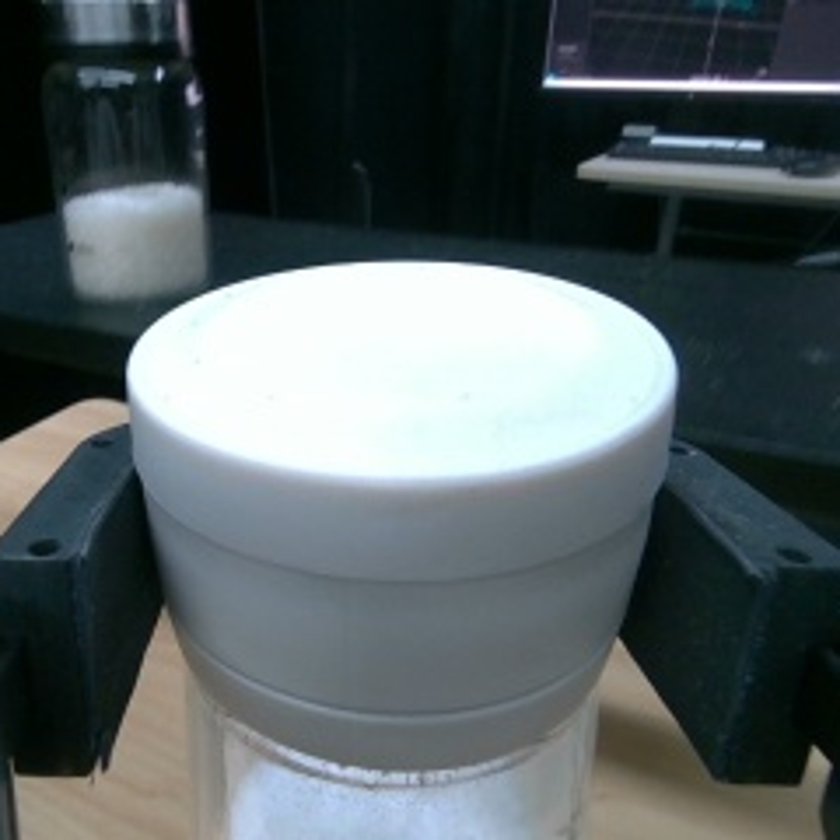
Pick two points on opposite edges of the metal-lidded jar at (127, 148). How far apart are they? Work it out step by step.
Actual span ≈ 5.3 cm
Edge pixels: (52, 152), (202, 145)
Span in the image = √((202 - 52)² + (152 - 145)²) = 150 px
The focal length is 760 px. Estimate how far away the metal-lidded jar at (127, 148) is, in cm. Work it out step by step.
Depth = focal length · actual span / span in the image = 760 · 5.3 / 150 = 26.9 cm
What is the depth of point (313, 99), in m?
1.68
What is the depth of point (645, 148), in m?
1.67
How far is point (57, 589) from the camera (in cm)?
7.0
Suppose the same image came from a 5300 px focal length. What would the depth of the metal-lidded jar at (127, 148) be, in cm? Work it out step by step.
Depth = focal length · actual span / span in the image = 5300 · 5.3 / 150 = 187.3 cm
